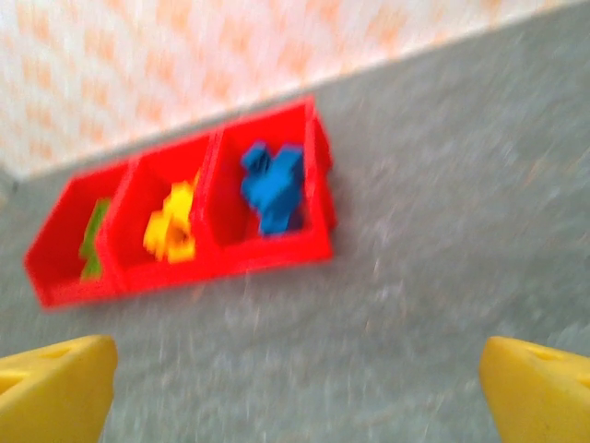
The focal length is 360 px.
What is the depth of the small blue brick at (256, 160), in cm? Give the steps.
True size ≈ 3.5 cm
Opposite edges: (247, 170), (268, 149)
Size in pixels = √((268 − 247)² + (170 − 149)²) = 30 px
Depth = focal length × true size ÷ size in pixels = 360 × 3.5 ÷ 30 = 42.0 cm
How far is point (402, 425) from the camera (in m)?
0.249
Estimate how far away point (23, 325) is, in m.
0.471
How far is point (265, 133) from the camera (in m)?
0.425
